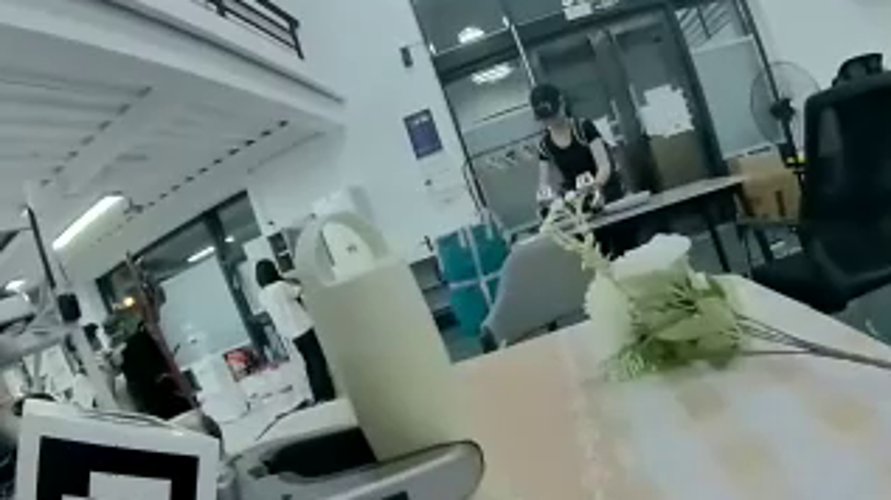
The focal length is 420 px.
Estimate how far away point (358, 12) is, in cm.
387.5
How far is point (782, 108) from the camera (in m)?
3.154
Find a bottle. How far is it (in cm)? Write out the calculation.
Pixel: (375, 360)
Endpoints: (326, 352), (429, 315)
Apparent size = √((429 - 326)² + (352 - 315)²) = 109 px
True size ≈ 5.7 cm
Distance from the camera = focal length × true size / apparent size = 420 × 5.7 / 109 = 22.0 cm
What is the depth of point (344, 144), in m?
4.195
